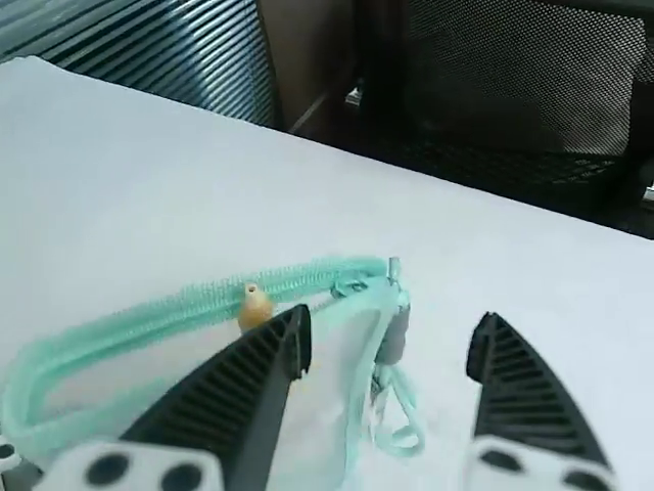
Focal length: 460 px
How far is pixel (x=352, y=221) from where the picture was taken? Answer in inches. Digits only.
17.0
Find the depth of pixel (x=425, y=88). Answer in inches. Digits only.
27.5
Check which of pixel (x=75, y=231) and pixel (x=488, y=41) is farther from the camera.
pixel (x=488, y=41)
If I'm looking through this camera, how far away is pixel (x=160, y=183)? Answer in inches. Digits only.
17.9
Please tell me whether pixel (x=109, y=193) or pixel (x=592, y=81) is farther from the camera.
pixel (x=592, y=81)
